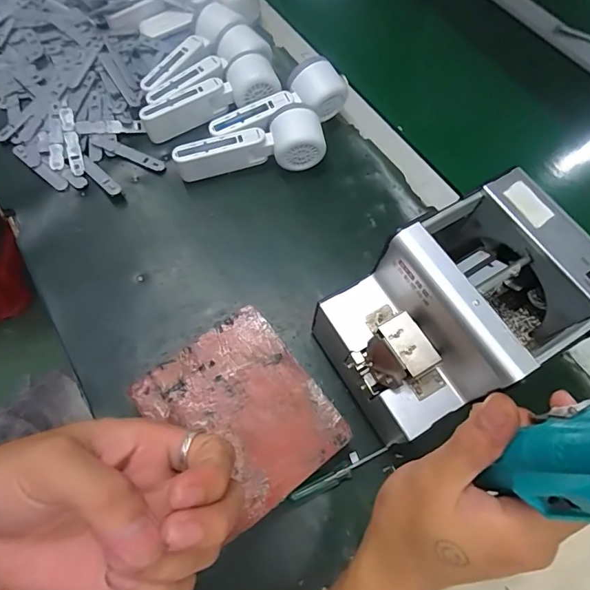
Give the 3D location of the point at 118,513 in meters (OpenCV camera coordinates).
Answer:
(-0.072, 0.089, 0.178)

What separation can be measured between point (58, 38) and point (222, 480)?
61.6 centimetres

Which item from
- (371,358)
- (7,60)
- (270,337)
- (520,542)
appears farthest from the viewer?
(7,60)

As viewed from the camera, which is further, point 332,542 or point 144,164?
point 144,164

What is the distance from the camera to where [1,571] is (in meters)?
0.208

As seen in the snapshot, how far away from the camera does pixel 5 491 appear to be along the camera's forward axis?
187 mm

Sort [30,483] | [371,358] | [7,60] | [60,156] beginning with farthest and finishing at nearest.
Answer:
1. [7,60]
2. [60,156]
3. [371,358]
4. [30,483]

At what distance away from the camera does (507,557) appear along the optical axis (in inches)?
8.81

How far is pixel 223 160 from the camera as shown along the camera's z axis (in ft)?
1.533

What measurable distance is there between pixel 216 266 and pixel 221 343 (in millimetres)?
107

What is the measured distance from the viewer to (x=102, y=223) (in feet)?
1.514

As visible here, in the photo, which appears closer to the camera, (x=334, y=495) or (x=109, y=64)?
(x=334, y=495)

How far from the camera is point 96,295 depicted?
0.433 metres

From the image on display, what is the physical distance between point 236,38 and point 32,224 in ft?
1.064

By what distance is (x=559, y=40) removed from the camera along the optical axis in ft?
2.117

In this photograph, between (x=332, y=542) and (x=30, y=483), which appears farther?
(x=332, y=542)

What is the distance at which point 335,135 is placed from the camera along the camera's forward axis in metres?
0.511

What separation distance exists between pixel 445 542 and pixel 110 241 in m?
0.399

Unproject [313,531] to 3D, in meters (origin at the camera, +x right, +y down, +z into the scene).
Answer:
(0.015, 0.191, 0.362)

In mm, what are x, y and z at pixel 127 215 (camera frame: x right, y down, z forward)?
(-187, -89, 468)

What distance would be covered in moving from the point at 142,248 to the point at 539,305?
0.374 m

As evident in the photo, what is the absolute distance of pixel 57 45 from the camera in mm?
539

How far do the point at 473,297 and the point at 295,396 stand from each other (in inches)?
6.45
